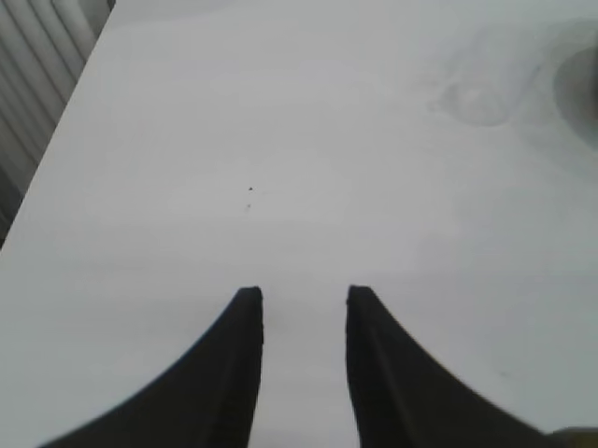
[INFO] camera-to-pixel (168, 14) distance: 24 inches
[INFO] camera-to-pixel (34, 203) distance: 18 inches
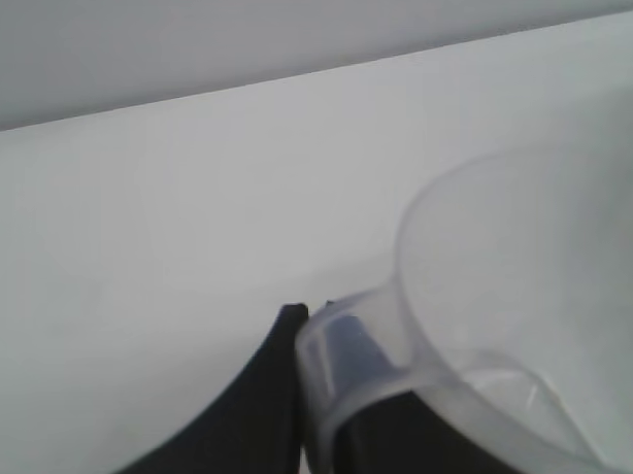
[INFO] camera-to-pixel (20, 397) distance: 7 inches
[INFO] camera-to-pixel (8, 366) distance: 7 inches
